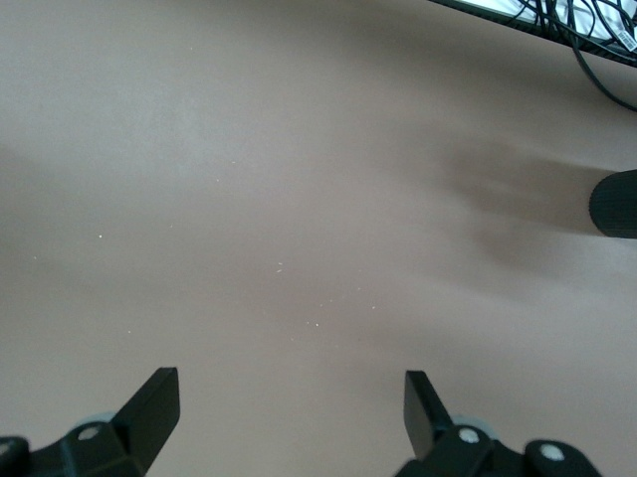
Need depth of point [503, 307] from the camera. Approximately 56.9 centimetres.
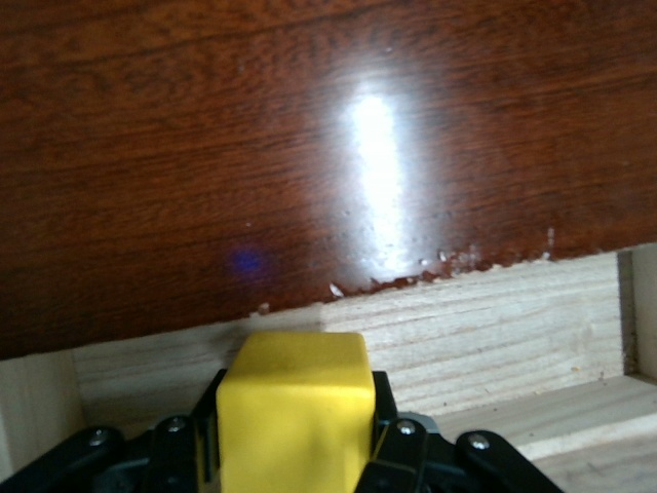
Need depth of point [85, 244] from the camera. Approximately 10.7 centimetres.
